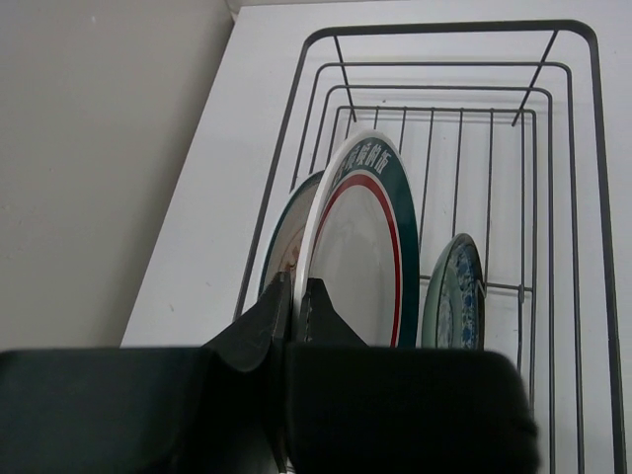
### Taking depth into account, what's the distance between pixel (559, 347) and pixel (185, 291) in centimetres?
about 37.2 cm

### From where this photo was taken, how far away is pixel (609, 307) in centimetres?
about 24.8 cm

### farther from camera: pixel (231, 30) or pixel (559, 347)?
pixel (231, 30)

